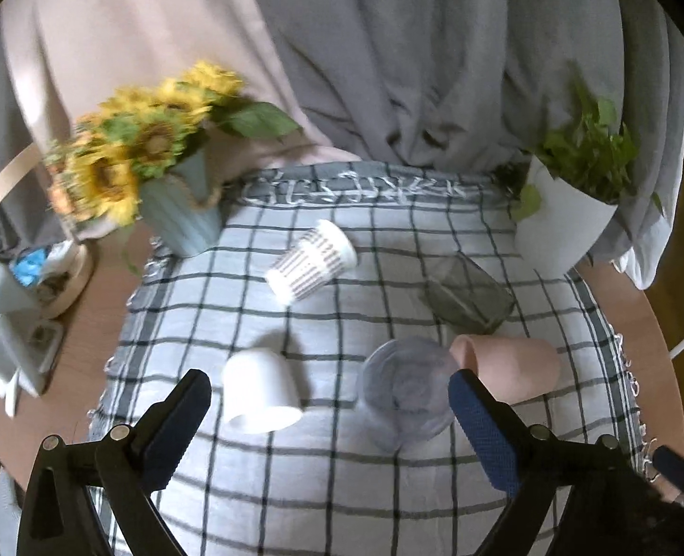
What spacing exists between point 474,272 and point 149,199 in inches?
15.47

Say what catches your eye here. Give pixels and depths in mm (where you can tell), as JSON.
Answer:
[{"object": "white cup", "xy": [257, 391], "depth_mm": 214}, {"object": "pink cup", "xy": [510, 368], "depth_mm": 212}, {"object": "sunflower vase", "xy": [181, 209], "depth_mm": 336}, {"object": "dark glass", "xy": [467, 292]}, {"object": "clear plastic cup", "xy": [405, 396]}, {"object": "checked cloth", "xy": [333, 488], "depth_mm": 211}]

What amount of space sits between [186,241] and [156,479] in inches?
15.39

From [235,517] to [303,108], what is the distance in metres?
0.58

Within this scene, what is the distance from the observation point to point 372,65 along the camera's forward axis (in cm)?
30.6

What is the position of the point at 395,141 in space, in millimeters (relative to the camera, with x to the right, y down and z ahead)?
(87, -218, 421)

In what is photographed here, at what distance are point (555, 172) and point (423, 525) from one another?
39.3 centimetres

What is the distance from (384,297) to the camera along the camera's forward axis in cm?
34.6

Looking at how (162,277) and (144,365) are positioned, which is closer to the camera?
(144,365)

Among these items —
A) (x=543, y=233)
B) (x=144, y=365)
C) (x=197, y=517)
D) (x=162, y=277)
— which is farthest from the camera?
(x=162, y=277)

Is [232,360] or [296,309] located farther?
[296,309]

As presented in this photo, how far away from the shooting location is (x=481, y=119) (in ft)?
1.09

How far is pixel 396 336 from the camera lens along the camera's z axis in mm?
311

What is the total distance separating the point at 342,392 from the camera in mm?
273

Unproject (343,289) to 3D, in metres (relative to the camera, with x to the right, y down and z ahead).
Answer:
(0.002, 0.014, 0.356)

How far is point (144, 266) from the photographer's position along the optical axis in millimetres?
412

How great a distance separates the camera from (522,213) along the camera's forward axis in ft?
0.95

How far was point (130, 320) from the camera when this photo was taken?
0.33 meters
